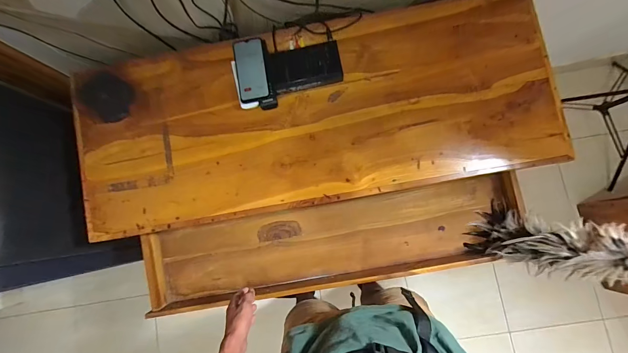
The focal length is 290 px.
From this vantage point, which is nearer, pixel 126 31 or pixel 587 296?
pixel 126 31

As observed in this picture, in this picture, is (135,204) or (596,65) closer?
(135,204)

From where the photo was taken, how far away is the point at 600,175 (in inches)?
56.18

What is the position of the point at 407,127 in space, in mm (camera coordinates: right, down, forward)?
(228, -120, 716)

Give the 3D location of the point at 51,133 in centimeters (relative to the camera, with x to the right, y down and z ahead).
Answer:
(-87.6, -14.2, 98.2)

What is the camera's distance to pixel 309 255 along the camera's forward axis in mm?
843

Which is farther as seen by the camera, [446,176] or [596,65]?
[596,65]

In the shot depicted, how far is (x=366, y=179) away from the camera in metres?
0.72

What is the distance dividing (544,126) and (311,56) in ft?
1.90

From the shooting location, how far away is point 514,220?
75.1 centimetres

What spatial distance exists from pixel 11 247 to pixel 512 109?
1.29 meters

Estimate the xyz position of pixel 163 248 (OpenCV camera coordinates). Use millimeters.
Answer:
(-433, 206, 846)

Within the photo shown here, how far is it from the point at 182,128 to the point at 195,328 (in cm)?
132.1

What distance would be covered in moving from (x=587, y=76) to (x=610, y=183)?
63.7cm

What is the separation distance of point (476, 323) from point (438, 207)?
919 mm

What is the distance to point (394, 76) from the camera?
0.73m

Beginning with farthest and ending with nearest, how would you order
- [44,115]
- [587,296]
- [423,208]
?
[587,296] > [44,115] > [423,208]

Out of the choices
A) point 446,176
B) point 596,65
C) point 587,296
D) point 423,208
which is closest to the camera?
point 446,176

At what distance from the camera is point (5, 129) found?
80.2 cm

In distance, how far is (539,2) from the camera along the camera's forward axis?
1.59 m

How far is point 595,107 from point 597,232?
3.661ft

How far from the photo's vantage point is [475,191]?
82.1 cm

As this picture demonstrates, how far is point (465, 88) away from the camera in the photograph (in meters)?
0.71
